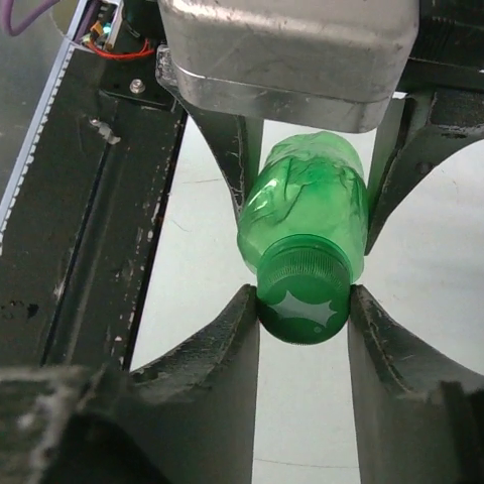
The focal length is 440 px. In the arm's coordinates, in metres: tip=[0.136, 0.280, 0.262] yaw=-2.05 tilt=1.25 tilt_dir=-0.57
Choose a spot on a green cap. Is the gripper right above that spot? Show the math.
Green cap: at (304, 272)
Where the gripper would land: (303, 294)
Offset right in the picture ≈ -0.005 m
Offset up in the picture ≈ 0.001 m
Picture right, in the arm's axes = (cos(yaw), sin(yaw)) = (cos(-2.05), sin(-2.05)) = (-0.461, -0.887)
Picture up, in the arm's axes = (-sin(yaw), cos(yaw)) = (0.887, -0.461)
Move = offset right × picture right + offset up × picture up = -0.005 × (-0.461, -0.887) + 0.001 × (0.887, -0.461) = (0.003, 0.004) m
Target = tip + move = (0.136, 0.280) + (0.003, 0.004) = (0.139, 0.284) m
Length of the move = √(0.003² + 0.004²) = 0.005 m
Lined up (within 0.02 m)? 0.005 < 0.02, so yes
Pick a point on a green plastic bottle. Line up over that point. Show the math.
Green plastic bottle: at (304, 216)
Where the gripper would land: (303, 294)
Offset right in the picture ≈ 0.002 m
Offset up in the picture ≈ 0.033 m
Picture right, in the arm's axes = (cos(yaw), sin(yaw)) = (cos(-2.05), sin(-2.05)) = (-0.461, -0.887)
Picture up, in the arm's axes = (-sin(yaw), cos(yaw)) = (0.887, -0.461)
Move = offset right × picture right + offset up × picture up = 0.002 × (-0.461, -0.887) + 0.033 × (0.887, -0.461) = (0.028, -0.017) m
Target = tip + move = (0.136, 0.280) + (0.028, -0.017) = (0.164, 0.263) m
Length of the move = √(0.028² + (-0.017)²) = 0.033 m
Lined up before the move (within 0.02 m)? 0.033 ≥ 0.02, so no
